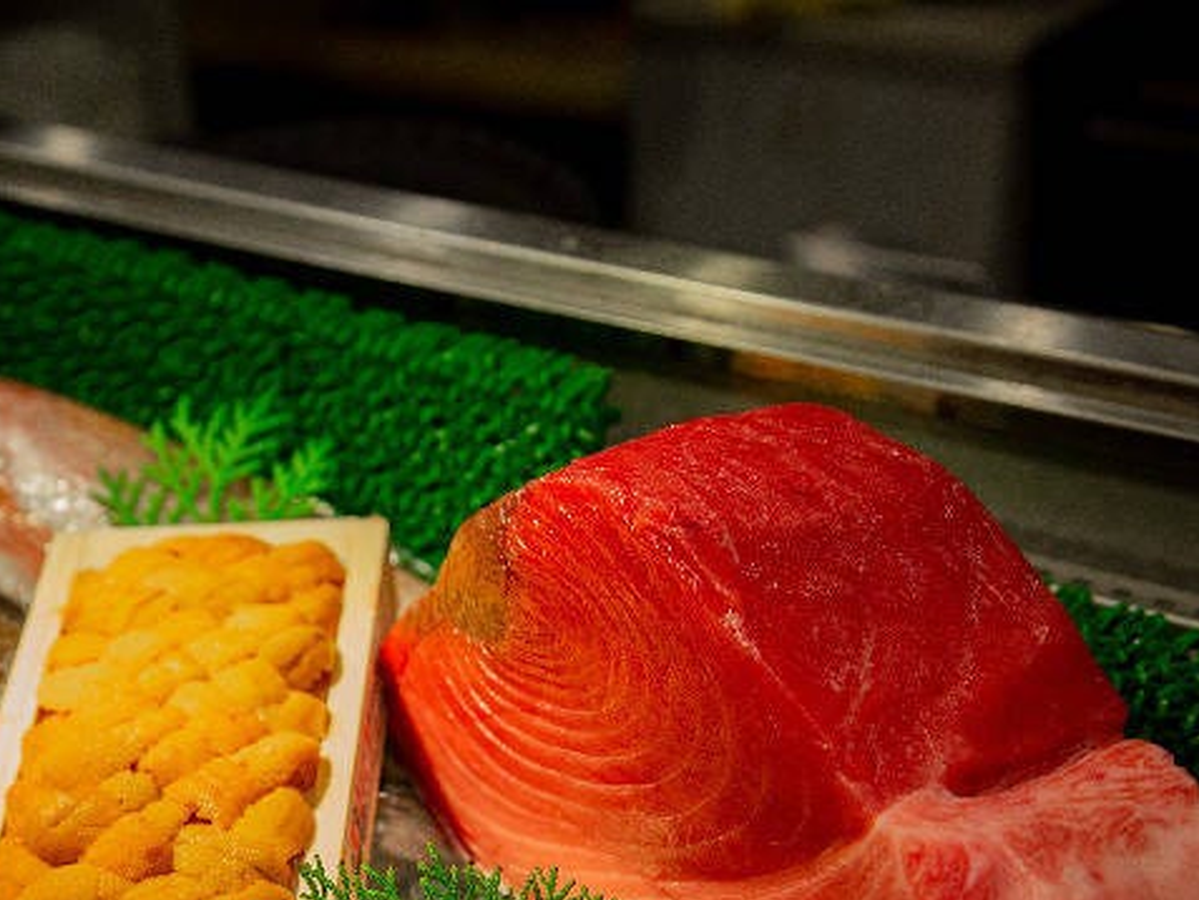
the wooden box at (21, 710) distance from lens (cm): 65.5
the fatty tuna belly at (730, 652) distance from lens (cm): 58.2
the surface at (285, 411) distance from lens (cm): 78.2
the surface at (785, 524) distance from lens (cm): 59.7
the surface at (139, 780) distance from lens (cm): 60.8
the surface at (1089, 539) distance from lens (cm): 69.4
